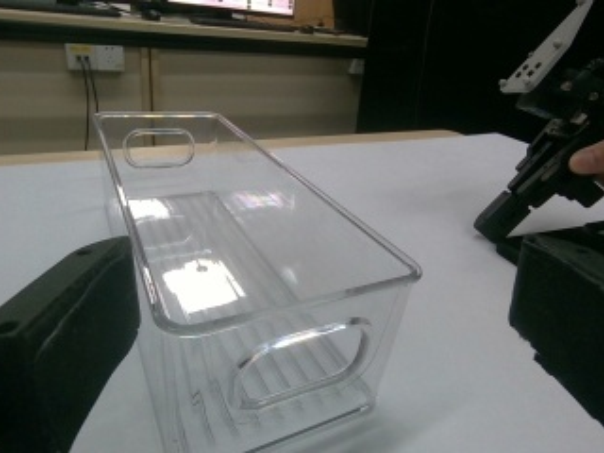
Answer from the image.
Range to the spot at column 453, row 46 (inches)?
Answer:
55.4 in
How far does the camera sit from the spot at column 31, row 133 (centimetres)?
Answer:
129.3 cm
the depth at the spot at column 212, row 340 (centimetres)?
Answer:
12.7 cm
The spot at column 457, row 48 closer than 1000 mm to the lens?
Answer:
no
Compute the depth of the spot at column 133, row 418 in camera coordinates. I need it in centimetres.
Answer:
18.1 cm
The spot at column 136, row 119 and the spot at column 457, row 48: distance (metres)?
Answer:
1.366 m
